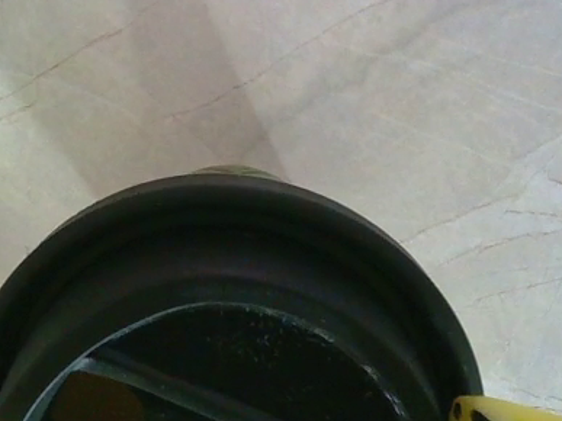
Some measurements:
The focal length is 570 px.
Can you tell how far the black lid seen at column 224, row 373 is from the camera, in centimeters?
The camera sees the black lid seen at column 224, row 373 at a depth of 8.6 cm.
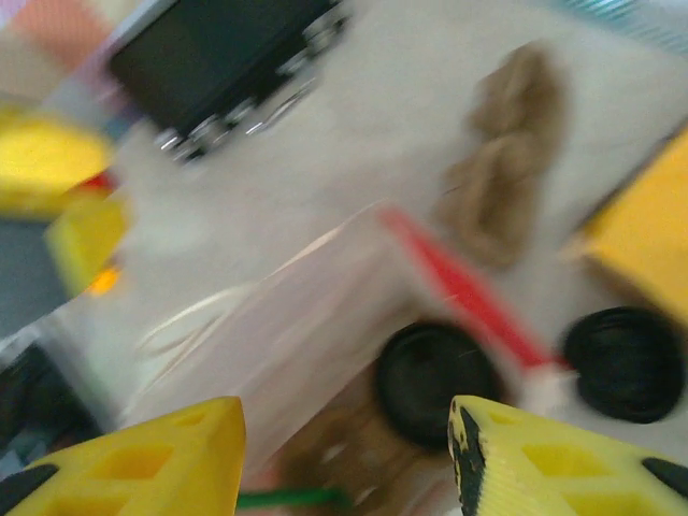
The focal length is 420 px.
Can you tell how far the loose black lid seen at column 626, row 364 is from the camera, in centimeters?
The camera sees the loose black lid seen at column 626, row 364 at a depth of 34.9 cm.
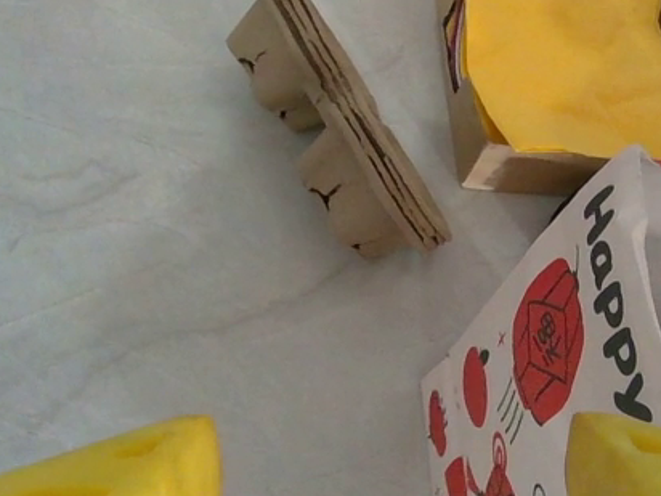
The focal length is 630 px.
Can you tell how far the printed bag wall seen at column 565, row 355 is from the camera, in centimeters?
The camera sees the printed bag wall seen at column 565, row 355 at a depth of 20.5 cm.
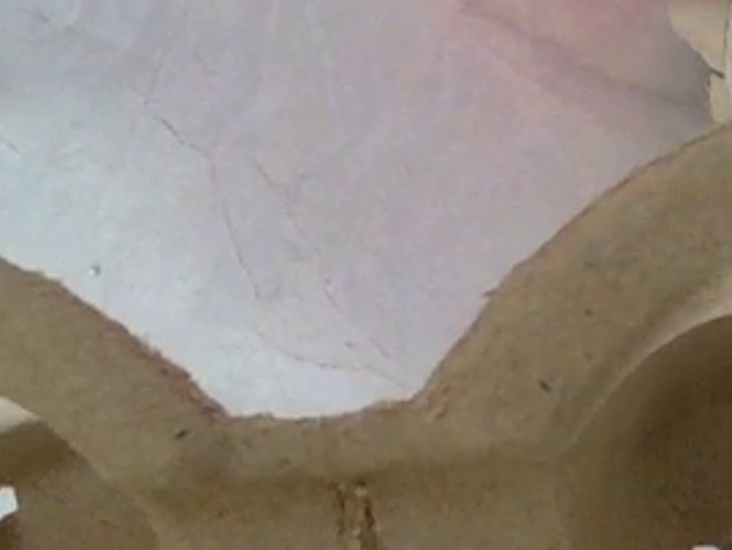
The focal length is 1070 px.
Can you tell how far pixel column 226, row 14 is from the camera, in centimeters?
The camera sees pixel column 226, row 14 at a depth of 43.7 cm.
